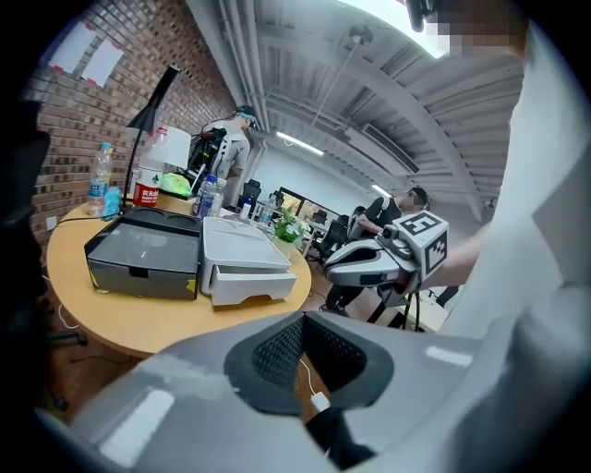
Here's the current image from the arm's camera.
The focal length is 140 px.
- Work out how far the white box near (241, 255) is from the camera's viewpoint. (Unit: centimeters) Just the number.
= 28.1
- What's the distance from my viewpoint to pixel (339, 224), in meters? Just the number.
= 2.346
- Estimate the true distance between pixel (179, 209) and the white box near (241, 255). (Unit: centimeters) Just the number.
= 41.3
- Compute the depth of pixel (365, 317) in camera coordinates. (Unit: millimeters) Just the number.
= 1657
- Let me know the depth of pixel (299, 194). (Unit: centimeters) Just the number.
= 397.6
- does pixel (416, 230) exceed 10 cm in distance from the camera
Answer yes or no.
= yes
